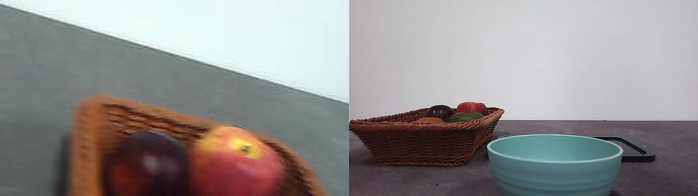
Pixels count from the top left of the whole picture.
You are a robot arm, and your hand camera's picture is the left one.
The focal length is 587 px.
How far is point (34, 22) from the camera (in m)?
0.721
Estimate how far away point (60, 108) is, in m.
0.560
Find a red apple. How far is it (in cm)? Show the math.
Location: (237, 168)
Endpoints: (189, 169), (284, 163)
Span in pixels = √((284 − 189)² + (169 − 163)²) = 95 px
Real span ≈ 7.1 cm
Distance from the camera = focal length × real span / span in pixels = 587 × 7.1 / 95 = 43.9 cm
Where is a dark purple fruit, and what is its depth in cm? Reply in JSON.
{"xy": [144, 175], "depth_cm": 40.6}
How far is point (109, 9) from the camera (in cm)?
74.4
